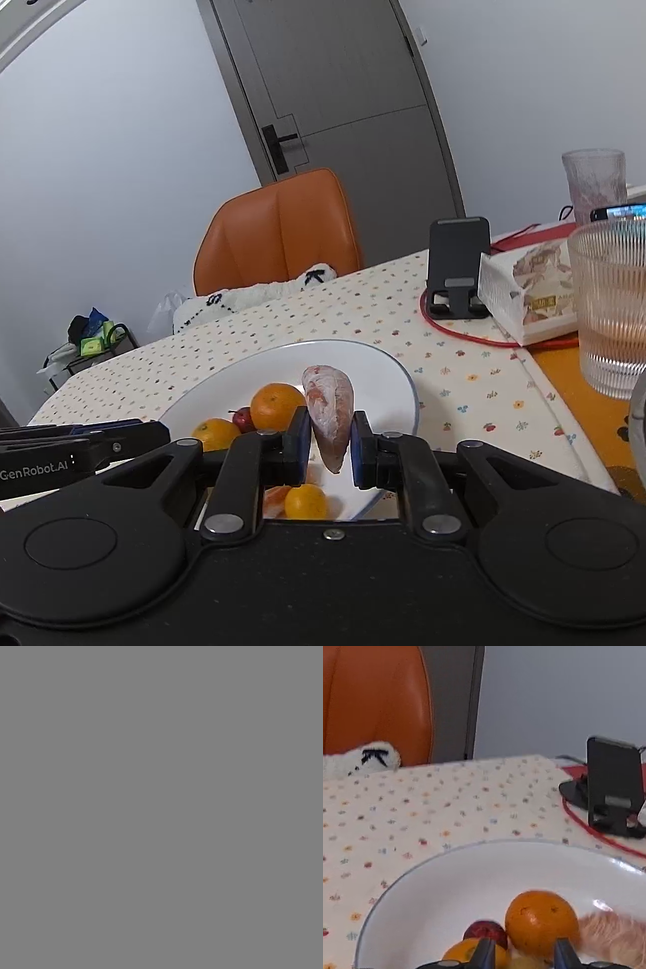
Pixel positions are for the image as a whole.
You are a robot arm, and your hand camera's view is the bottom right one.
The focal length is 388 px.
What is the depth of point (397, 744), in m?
0.61
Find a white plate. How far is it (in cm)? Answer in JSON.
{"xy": [437, 888], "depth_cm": 23.5}
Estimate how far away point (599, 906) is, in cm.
26.3
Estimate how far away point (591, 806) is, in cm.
38.8
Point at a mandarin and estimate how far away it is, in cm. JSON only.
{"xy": [542, 923], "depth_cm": 21.0}
